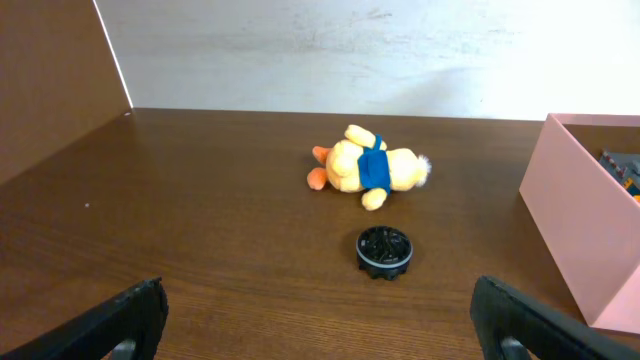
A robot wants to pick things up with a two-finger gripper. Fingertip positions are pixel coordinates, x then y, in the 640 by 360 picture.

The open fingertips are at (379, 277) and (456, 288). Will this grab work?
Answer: No

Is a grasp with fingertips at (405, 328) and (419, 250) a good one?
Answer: No

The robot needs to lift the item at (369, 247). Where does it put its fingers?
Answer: [[345, 252], [422, 262]]

